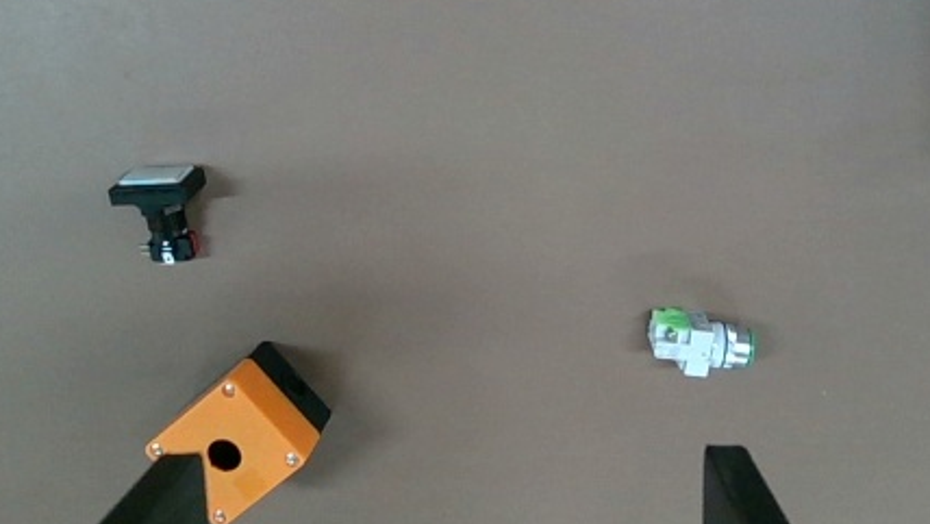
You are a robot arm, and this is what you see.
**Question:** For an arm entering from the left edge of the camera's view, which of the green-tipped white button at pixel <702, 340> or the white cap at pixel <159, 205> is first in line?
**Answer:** The white cap.

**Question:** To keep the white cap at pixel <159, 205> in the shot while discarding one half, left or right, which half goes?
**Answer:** Right.

